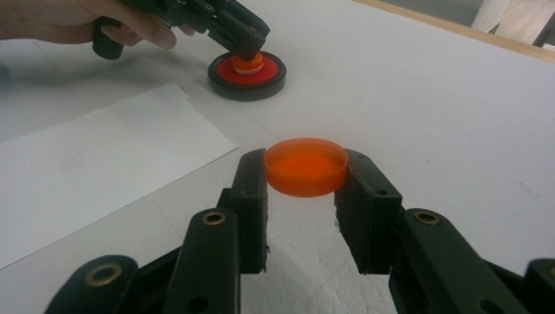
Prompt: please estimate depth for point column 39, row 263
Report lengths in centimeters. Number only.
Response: 13.8

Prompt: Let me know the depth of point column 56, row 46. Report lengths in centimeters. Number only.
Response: 29.7

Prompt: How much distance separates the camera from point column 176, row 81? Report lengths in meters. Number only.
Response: 0.255

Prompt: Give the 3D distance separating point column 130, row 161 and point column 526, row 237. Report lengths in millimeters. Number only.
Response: 237

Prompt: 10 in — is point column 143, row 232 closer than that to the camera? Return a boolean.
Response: true

